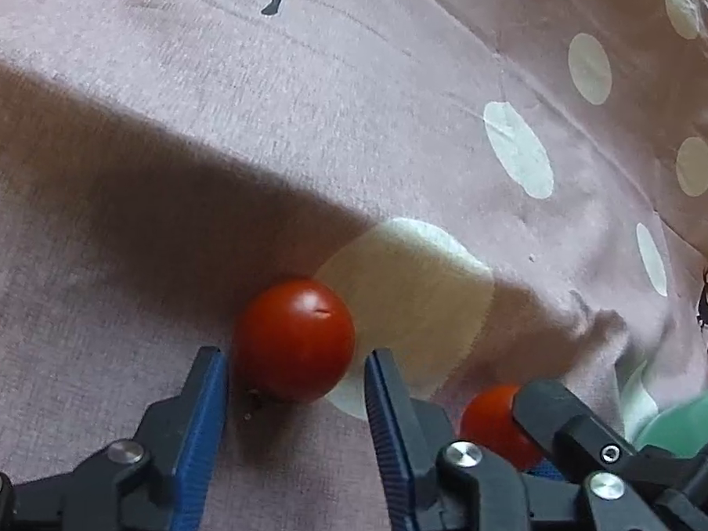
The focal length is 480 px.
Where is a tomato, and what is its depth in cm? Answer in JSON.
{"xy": [296, 332], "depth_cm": 11.2}
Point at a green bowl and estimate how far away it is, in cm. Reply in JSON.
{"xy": [684, 428], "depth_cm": 16.5}
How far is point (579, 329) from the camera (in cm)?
16.7
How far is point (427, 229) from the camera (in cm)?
14.2
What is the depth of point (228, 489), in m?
0.11
